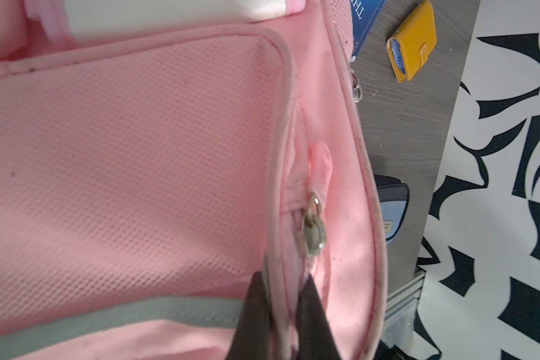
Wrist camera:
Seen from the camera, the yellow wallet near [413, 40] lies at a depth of 387 mm.
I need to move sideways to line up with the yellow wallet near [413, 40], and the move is 213 mm to the right.
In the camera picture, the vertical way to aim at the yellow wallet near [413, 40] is up.
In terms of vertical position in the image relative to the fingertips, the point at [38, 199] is further up.
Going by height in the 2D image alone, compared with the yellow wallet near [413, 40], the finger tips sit lower.
